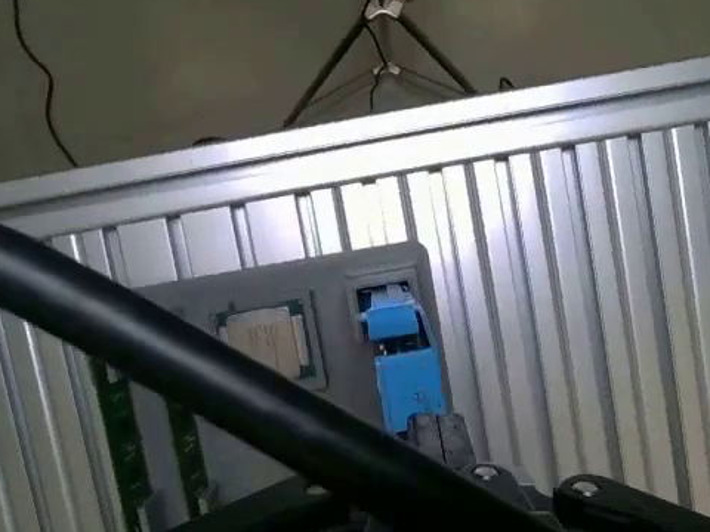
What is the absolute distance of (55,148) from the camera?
1.19 m

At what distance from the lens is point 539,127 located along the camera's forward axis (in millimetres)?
341

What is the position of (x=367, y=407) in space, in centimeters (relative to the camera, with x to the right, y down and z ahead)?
(0.8, 8.4, 34.5)

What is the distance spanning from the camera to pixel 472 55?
114.6cm

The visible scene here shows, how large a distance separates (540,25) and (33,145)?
3.390ft

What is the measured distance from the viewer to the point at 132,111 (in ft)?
3.87

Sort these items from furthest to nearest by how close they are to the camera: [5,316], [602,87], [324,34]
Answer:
[324,34] → [5,316] → [602,87]

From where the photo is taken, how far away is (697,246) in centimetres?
33.6

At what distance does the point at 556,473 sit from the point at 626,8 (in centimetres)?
109.2

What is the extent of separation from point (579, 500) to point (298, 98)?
1.13m

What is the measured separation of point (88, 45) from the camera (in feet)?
3.89

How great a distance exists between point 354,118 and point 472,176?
7.8cm

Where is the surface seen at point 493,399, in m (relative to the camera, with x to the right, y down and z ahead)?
(0.084, 0.081, 0.347)

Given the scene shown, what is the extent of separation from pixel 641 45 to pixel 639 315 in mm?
997

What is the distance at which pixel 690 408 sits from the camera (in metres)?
0.34

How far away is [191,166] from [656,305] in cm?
29.1

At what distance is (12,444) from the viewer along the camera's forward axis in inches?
14.53

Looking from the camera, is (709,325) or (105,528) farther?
(105,528)

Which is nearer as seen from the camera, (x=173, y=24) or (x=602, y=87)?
(x=602, y=87)

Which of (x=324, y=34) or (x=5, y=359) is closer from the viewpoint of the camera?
(x=5, y=359)

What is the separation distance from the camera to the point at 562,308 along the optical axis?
343mm

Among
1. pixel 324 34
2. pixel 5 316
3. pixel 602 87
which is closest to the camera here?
pixel 602 87

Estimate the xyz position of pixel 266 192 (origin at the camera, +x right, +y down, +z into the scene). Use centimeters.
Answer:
(-5.2, -4.3, 35.1)
